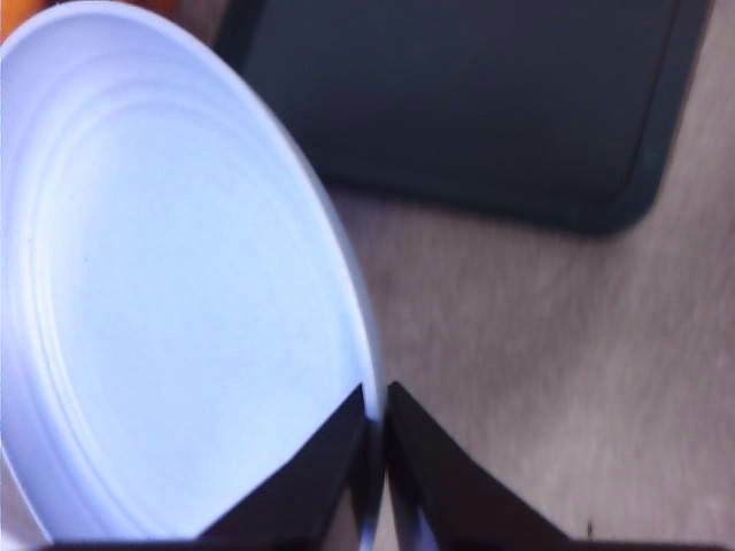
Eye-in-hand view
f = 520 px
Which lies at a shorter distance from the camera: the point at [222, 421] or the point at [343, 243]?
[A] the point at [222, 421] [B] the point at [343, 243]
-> B
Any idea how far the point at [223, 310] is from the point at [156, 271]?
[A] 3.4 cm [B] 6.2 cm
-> A
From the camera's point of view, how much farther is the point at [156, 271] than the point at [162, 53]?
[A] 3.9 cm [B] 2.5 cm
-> A
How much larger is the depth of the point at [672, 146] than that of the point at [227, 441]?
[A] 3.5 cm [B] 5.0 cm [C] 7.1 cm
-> C
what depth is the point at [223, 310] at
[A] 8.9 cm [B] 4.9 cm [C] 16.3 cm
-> C
